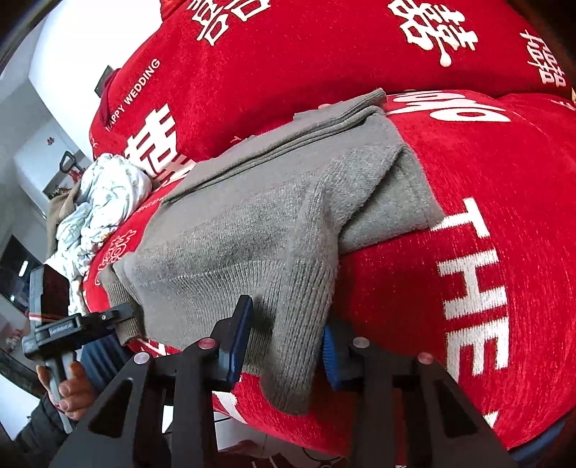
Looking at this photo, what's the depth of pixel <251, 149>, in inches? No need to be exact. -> 12
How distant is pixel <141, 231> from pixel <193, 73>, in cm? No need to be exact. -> 44
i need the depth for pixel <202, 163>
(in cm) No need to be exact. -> 43
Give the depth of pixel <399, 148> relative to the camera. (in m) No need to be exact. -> 0.10
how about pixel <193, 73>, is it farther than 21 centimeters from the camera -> yes
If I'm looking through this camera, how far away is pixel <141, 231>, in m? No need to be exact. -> 0.46
